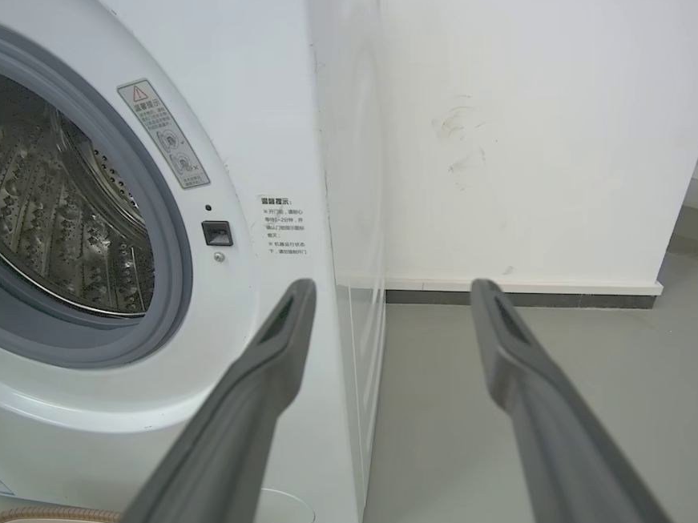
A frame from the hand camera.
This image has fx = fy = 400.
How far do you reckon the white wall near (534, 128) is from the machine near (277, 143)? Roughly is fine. 70 centimeters
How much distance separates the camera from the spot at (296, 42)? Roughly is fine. 25 centimeters
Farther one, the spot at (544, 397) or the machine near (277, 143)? The machine near (277, 143)
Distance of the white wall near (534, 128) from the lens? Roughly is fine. 80 centimeters
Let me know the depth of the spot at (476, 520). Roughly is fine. 56 centimeters
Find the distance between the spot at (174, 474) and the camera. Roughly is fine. 7 centimeters
